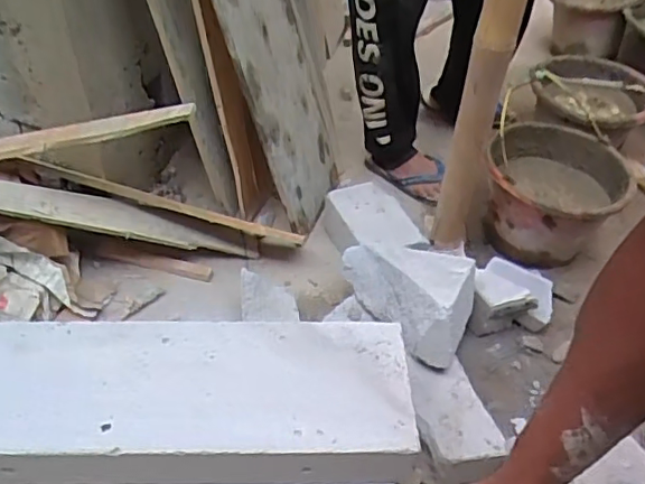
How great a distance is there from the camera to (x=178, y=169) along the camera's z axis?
161.9cm

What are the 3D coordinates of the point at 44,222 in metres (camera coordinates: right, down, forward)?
(-0.519, -0.036, 1.204)

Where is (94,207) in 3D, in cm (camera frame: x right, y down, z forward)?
(-44.2, -6.6, 125.2)

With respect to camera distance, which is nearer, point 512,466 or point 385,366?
point 512,466

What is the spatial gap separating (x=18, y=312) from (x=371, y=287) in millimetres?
653

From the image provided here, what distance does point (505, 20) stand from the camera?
1017mm

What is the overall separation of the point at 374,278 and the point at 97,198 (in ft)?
1.847

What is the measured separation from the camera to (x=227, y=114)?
1.289 m

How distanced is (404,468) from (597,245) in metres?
0.738

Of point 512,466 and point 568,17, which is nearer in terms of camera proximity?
point 512,466

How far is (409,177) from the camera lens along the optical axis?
1512 mm

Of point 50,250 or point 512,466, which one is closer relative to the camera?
point 512,466

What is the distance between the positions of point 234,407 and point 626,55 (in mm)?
1553

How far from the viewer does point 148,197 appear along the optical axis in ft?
4.346

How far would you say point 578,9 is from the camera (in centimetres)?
201.3

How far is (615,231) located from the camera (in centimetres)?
131.9

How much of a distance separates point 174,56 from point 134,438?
0.763 metres

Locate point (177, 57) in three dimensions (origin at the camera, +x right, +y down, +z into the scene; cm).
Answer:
(-27.5, -34.9, 122.7)

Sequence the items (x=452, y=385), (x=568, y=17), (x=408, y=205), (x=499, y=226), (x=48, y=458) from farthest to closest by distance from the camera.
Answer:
(x=568, y=17), (x=408, y=205), (x=499, y=226), (x=452, y=385), (x=48, y=458)

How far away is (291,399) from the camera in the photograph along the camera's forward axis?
2.700 feet

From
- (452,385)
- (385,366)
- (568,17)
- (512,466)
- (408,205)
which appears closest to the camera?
(512,466)

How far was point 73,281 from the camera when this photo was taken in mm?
1247

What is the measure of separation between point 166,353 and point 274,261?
20.52 inches
